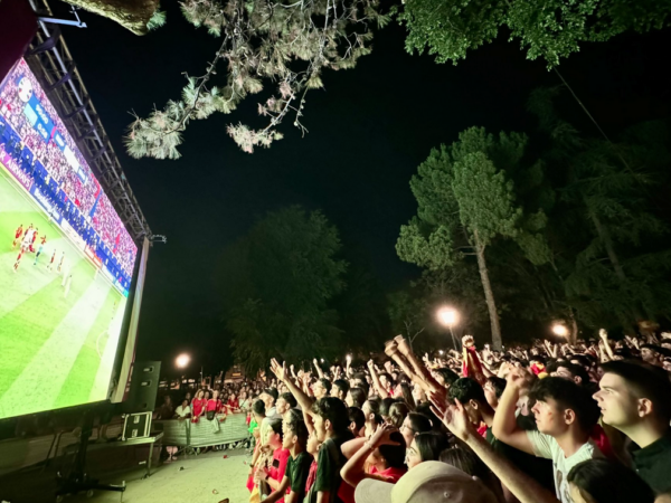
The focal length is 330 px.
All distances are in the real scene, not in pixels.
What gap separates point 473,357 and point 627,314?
19480 millimetres

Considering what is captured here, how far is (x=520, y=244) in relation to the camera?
66.5ft

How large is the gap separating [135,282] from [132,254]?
94 cm

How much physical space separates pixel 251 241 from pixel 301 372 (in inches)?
721

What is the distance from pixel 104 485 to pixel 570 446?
856 cm

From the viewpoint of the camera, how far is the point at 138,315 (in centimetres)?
981

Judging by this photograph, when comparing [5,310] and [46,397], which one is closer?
[5,310]

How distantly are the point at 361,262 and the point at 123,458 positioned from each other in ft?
77.9

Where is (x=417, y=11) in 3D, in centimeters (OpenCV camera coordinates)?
(141, -414, 572)

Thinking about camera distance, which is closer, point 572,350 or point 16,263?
point 16,263

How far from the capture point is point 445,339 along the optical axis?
3223 centimetres

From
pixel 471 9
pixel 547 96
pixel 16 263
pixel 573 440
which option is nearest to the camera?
pixel 573 440

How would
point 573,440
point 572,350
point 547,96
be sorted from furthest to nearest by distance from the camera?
point 547,96, point 572,350, point 573,440

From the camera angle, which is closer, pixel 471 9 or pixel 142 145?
pixel 142 145

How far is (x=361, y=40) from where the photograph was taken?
5.33 m

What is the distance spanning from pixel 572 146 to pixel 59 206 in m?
27.9

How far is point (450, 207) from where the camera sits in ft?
74.8

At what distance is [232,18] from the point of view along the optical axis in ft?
15.3

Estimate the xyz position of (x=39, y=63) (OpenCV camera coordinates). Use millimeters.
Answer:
(-4116, -2613, 4373)

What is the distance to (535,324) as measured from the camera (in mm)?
30661

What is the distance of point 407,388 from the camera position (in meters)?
5.59

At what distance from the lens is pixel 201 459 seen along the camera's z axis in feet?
30.9

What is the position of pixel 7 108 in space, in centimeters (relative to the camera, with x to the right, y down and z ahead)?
(-391, -169, 373)
